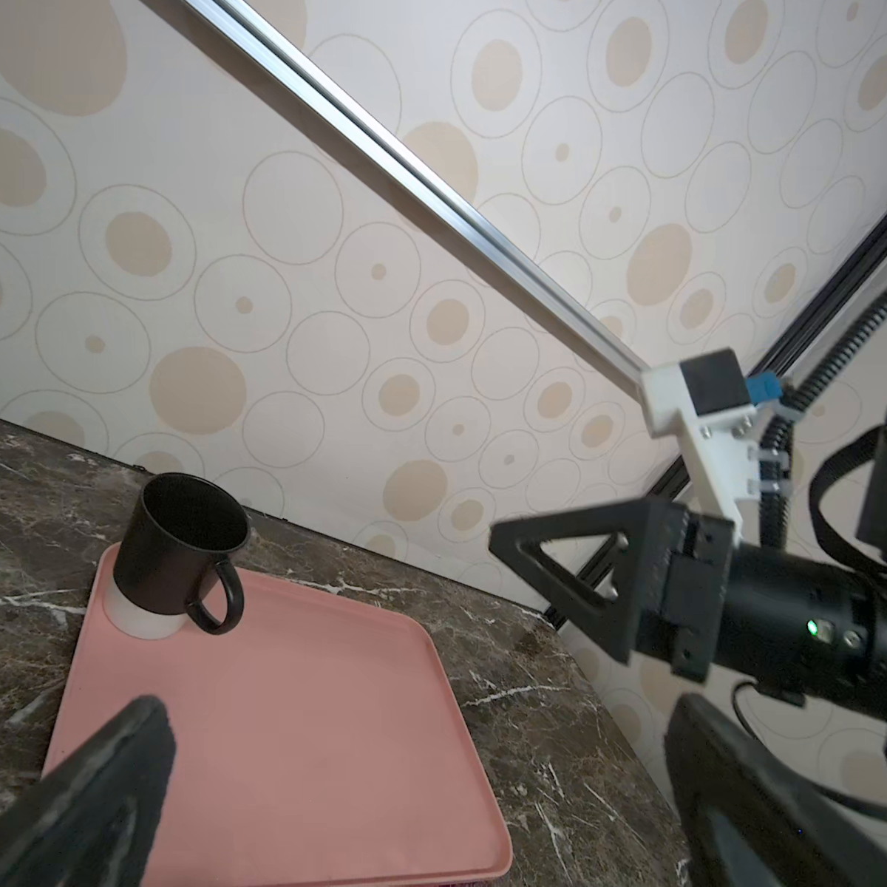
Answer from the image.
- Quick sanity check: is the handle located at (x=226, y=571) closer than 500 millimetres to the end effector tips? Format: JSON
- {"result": true}
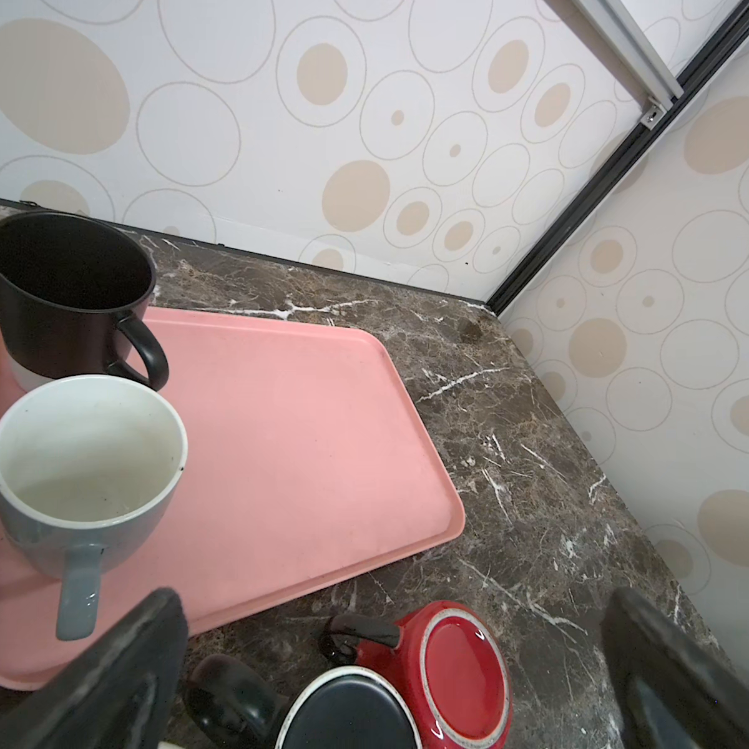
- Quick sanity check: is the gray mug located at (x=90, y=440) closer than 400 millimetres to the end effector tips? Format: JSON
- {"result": true}
